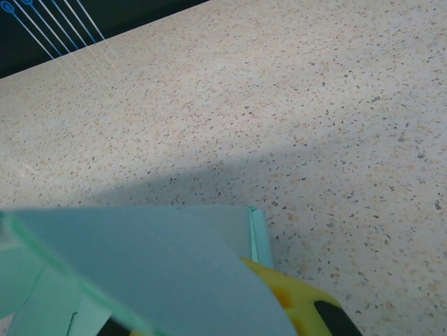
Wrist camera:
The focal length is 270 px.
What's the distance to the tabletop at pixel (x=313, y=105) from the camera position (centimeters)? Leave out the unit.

23.6

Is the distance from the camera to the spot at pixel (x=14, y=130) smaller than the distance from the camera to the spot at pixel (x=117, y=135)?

Nope.

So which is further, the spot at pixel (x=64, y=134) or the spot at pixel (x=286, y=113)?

spot at pixel (x=64, y=134)

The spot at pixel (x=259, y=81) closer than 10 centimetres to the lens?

Nope.

